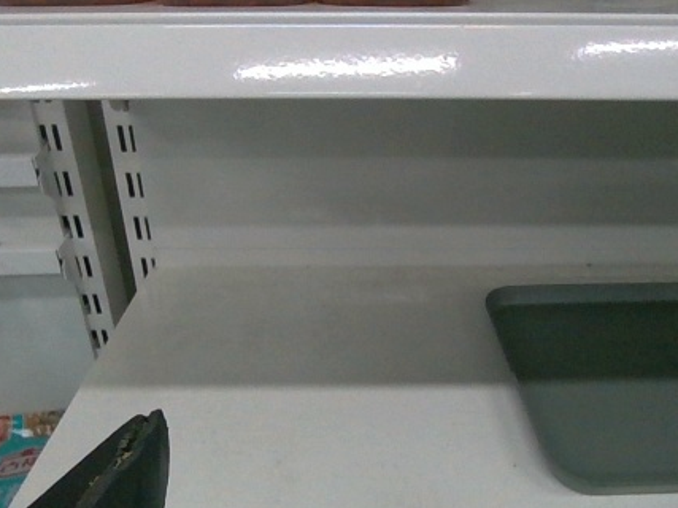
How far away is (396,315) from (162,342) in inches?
8.33

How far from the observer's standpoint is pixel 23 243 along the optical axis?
2.178ft

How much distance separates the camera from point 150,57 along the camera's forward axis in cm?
25.0

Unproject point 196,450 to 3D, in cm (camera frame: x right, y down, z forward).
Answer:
(-10.1, 13.8, 45.2)

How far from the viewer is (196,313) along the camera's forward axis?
24.14 inches

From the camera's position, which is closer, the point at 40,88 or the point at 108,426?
the point at 40,88

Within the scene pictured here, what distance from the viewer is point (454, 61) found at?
0.784ft

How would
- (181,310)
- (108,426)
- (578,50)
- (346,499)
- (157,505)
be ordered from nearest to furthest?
(157,505) < (578,50) < (346,499) < (108,426) < (181,310)

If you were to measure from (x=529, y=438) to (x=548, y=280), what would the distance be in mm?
244

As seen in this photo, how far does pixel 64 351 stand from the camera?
2.416 feet

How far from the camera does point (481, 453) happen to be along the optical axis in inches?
17.16

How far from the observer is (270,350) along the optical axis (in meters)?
0.56

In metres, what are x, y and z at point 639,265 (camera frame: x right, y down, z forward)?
(0.317, 0.013, 0.670)

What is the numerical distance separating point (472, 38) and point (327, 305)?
0.41 metres

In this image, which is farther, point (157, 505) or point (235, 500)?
point (235, 500)

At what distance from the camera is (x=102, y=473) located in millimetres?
81

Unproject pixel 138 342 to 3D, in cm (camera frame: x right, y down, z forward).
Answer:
(-17.6, 7.8, 57.2)

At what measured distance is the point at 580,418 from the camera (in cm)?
45.8

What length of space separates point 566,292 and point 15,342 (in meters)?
0.59

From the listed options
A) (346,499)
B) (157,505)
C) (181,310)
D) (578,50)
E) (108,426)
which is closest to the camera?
(157,505)

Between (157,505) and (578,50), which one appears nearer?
(157,505)

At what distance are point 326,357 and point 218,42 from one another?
0.34 meters
